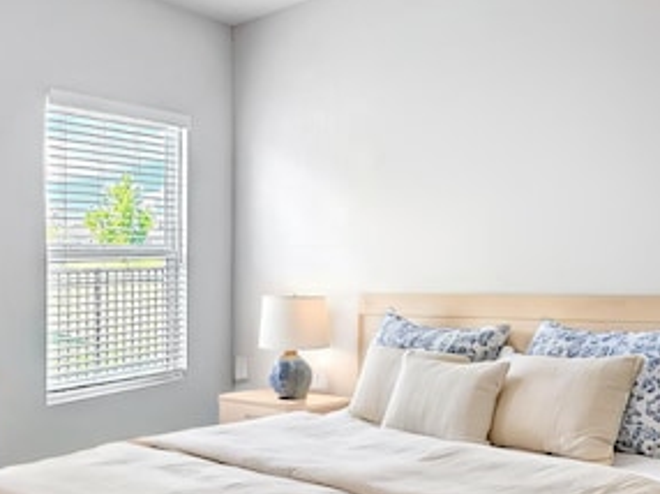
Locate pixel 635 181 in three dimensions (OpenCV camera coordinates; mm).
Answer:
(1215, -266, 3316)

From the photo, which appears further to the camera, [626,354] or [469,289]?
[469,289]

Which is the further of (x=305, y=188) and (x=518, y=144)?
(x=305, y=188)

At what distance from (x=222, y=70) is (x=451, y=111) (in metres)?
1.60

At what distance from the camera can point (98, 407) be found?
3995mm

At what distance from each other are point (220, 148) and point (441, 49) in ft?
5.00

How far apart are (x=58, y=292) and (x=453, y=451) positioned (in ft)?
7.28

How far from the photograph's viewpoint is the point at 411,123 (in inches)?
158

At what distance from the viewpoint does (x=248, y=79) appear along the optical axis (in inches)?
187

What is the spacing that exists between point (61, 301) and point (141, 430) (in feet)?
2.97

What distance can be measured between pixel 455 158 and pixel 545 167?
453 mm

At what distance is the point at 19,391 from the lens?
3.62 metres

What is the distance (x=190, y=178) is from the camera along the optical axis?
14.9 ft

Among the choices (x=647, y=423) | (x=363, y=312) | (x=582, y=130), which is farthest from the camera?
(x=363, y=312)

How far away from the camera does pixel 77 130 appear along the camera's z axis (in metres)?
3.94

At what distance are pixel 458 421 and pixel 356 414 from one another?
21.1 inches

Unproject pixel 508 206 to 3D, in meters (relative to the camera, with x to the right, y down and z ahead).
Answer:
(0.80, -0.18, 3.67)

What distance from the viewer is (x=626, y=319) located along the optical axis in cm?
326

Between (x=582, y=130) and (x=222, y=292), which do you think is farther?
(x=222, y=292)

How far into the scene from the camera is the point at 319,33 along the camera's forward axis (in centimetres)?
440

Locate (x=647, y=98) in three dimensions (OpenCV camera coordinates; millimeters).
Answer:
(1251, -597, 3292)

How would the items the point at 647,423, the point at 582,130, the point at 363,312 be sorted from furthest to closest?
the point at 363,312
the point at 582,130
the point at 647,423

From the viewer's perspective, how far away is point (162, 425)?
4382 millimetres
